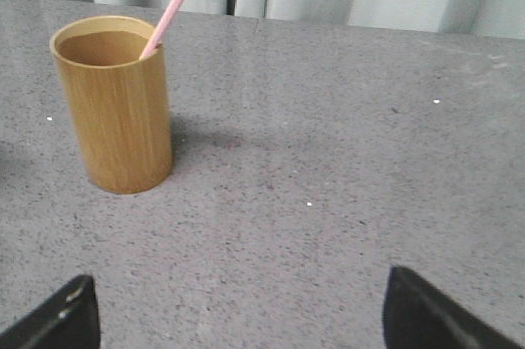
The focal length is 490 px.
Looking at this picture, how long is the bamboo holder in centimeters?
about 14.8 centimeters
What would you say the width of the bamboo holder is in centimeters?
about 7.5 centimeters
